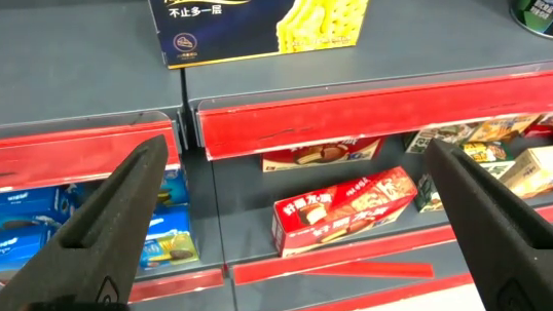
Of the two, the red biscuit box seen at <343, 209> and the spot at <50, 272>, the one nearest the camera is the spot at <50, 272>.
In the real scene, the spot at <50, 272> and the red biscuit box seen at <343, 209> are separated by 46.7 cm, point to point.
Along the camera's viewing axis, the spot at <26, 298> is 6.1 cm out.
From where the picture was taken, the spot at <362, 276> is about 90.4 cm away.
